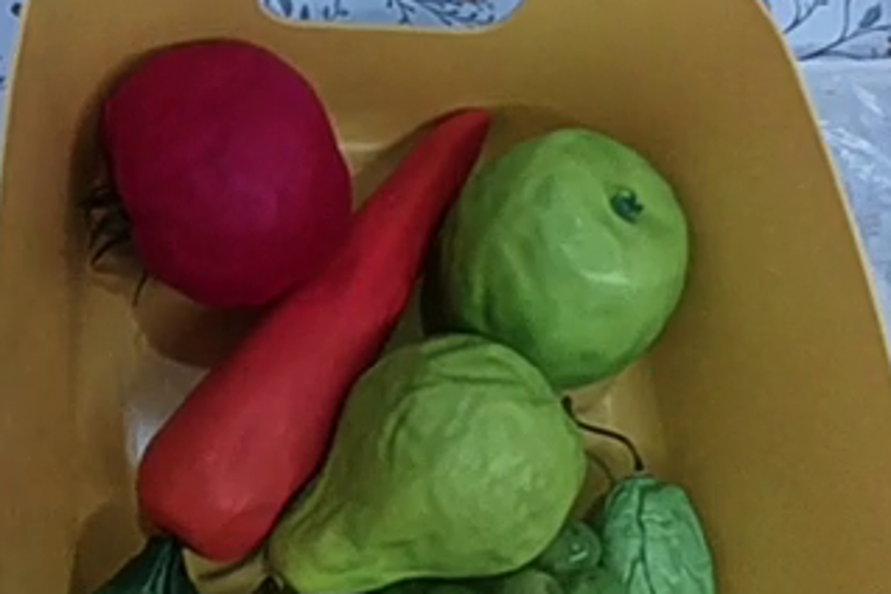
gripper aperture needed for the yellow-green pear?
Around 6.3 cm across.
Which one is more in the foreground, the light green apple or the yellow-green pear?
The yellow-green pear, I think.
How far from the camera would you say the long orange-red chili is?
Somewhere near 26.1 cm.
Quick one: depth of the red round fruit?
Approximately 23.8 cm.
